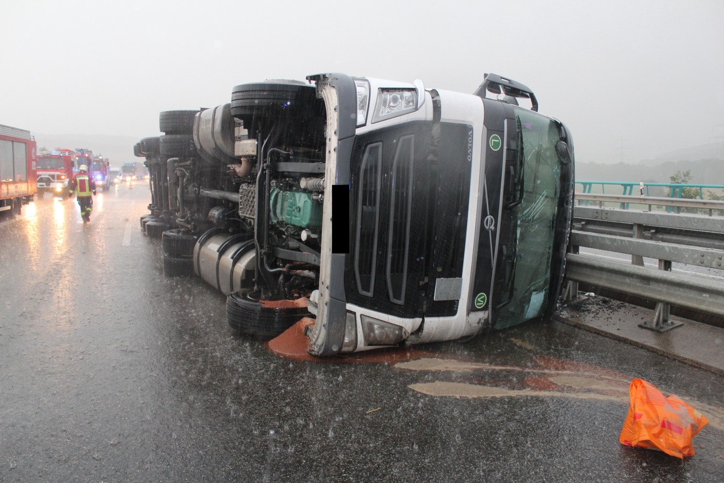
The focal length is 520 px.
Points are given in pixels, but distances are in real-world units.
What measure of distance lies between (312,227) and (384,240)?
0.97 metres

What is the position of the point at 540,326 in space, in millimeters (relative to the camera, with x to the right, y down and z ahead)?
(1745, 836, 5066)

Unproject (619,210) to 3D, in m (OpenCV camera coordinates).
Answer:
(2.99, -0.36, 6.01)

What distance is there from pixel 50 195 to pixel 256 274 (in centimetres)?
3076

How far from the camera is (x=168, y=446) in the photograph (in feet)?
9.37

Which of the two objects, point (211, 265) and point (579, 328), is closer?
point (579, 328)

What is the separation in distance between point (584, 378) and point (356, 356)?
1753 mm

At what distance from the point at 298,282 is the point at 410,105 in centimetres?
232

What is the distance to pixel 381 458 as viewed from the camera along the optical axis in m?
2.78

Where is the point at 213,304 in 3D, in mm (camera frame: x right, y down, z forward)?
(-1745, 743, 6098)

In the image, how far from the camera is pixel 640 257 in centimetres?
545

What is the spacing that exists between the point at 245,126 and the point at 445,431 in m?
3.77

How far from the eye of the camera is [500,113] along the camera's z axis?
13.9ft

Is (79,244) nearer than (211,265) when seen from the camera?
No

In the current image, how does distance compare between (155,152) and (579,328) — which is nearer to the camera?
(579,328)

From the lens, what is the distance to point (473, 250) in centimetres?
419

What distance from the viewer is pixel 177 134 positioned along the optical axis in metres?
8.75

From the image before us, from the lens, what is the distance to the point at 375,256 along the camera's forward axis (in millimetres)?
4020

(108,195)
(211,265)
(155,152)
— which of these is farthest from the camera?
(108,195)

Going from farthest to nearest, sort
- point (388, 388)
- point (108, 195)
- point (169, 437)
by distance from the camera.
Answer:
1. point (108, 195)
2. point (388, 388)
3. point (169, 437)

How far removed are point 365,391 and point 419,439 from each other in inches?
27.7

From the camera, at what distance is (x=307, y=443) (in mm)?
2912

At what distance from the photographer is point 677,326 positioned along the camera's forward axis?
4793mm
